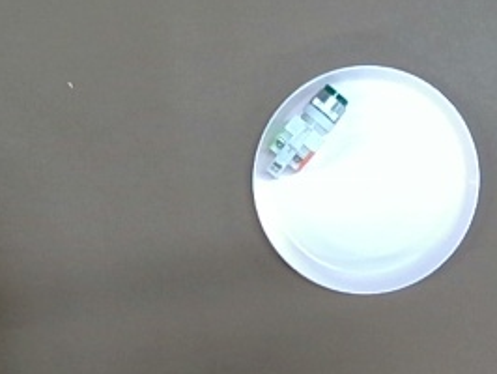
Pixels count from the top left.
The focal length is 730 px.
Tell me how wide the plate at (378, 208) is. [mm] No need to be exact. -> 184 mm.
